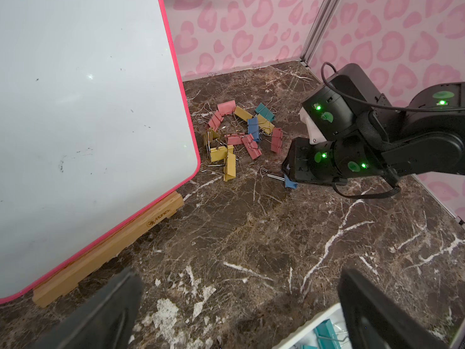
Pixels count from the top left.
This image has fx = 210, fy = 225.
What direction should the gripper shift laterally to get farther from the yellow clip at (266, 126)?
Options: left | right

left

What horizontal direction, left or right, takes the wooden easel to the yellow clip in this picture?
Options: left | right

right

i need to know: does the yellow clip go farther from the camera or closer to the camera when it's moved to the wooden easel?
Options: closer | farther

closer

